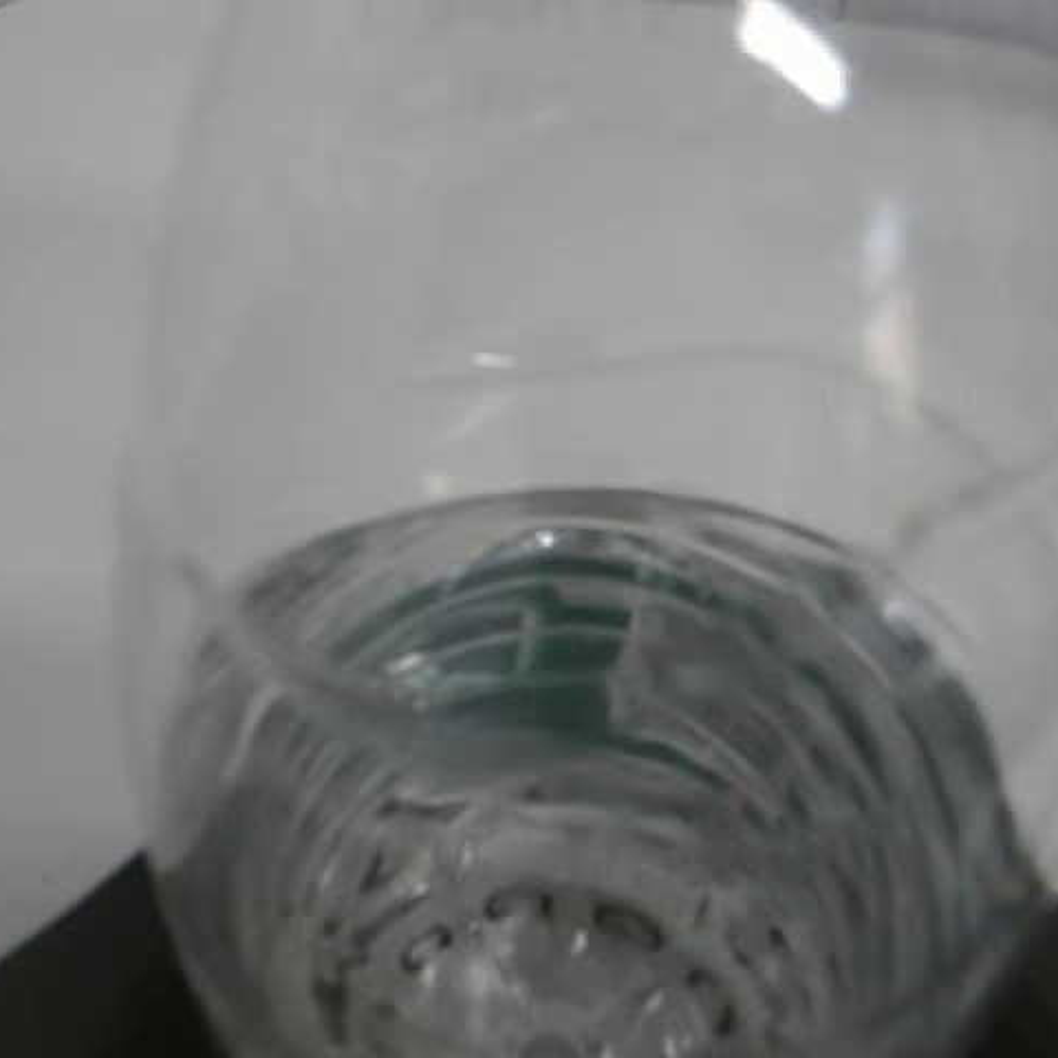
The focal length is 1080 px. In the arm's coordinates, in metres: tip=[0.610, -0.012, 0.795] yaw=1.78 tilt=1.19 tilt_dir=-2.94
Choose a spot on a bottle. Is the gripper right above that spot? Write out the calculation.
Bottle: at (624, 662)
Going straight down, the gripper lands at: (547, 1002)
Gap right in the picture ≈ 0.012 m
Gap up in the picture ≈ 0.048 m
Picture right, in the arm's axes = (cos(yaw), sin(yaw)) = (cos(1.78), sin(1.78)) = (-0.208, 0.978)
Picture up, in the arm's axes = (-sin(yaw), cos(yaw)) = (-0.978, -0.208)
Move = gap right * picture right + gap up * picture up = 0.012 * (-0.208, 0.978) + 0.048 * (-0.978, -0.208) = (-0.049, 0.002) m
Goal = tip + move = (0.610, -0.012) + (-0.049, 0.002) = (0.561, -0.010) m
Length of the move = sqrt((-0.049)^2 + 0.002^2) = 0.049 m
Lined up (within 0.02 m)? 0.049 >= 0.02, so no
